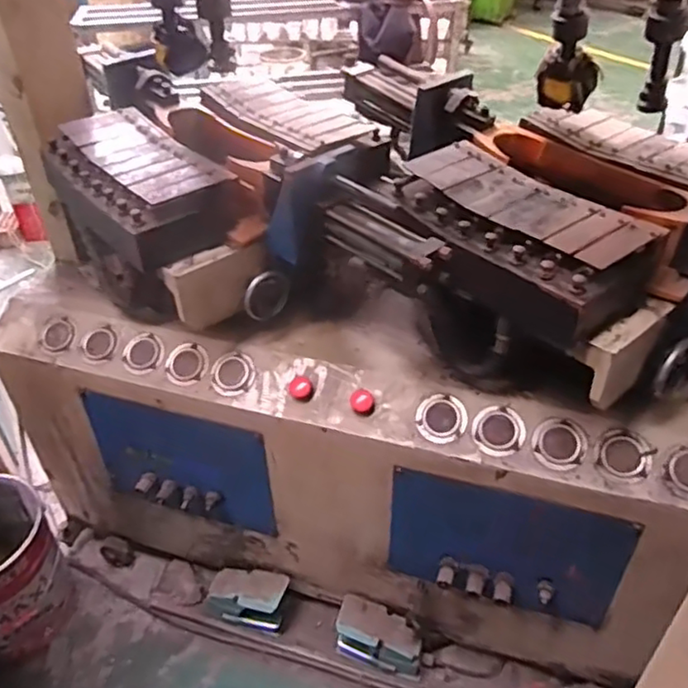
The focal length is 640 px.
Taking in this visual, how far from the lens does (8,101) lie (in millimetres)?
1292

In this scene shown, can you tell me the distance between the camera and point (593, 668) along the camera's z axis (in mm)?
1353

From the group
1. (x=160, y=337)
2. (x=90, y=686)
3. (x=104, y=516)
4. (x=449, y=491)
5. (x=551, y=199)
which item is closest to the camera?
(x=551, y=199)

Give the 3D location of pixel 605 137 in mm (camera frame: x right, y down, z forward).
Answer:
(513, -404, 1252)

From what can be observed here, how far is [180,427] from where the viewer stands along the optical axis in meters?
1.34

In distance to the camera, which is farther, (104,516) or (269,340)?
(104,516)

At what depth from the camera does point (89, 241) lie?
4.440 feet

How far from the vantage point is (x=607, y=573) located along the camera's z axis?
1.20 metres

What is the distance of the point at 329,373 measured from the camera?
3.969 feet

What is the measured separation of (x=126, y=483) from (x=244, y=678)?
540mm

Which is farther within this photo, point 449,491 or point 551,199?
point 449,491

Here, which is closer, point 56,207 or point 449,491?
point 449,491

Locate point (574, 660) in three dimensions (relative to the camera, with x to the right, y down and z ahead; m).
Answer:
(0.488, 0.670, 1.355)

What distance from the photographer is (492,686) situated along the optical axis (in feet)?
4.87

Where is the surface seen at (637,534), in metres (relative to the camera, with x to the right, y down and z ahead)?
(0.503, 0.326, 1.094)

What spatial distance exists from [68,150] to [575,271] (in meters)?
0.97

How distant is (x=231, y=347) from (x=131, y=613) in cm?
84.0

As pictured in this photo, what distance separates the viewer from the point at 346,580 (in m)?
1.51

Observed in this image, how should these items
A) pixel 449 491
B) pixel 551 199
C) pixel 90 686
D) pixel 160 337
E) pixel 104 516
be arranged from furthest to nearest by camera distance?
pixel 104 516 > pixel 90 686 > pixel 160 337 > pixel 449 491 > pixel 551 199

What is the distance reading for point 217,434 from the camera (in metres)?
1.31

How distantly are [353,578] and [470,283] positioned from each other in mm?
772

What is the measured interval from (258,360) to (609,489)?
2.212 ft

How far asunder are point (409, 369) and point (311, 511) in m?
0.41
